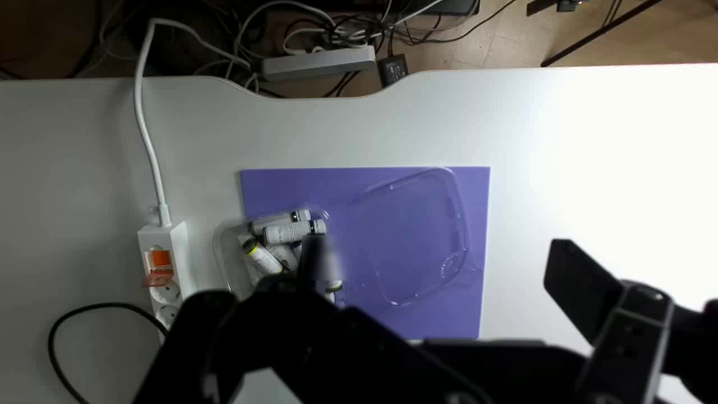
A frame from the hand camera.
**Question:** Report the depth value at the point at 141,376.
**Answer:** About 65 cm.

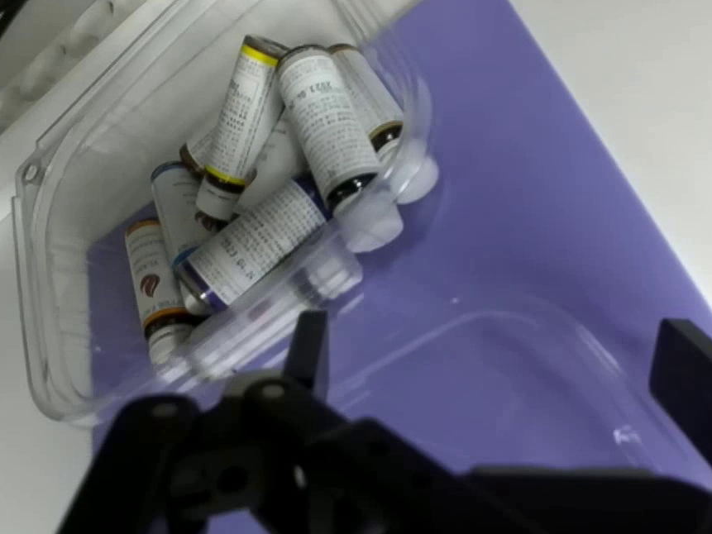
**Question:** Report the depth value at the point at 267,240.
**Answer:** About 23 cm.

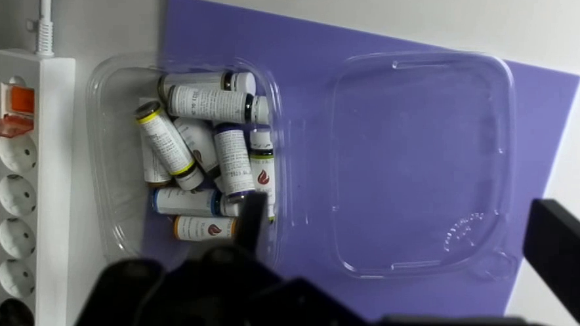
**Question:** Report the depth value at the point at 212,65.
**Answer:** About 41 cm.

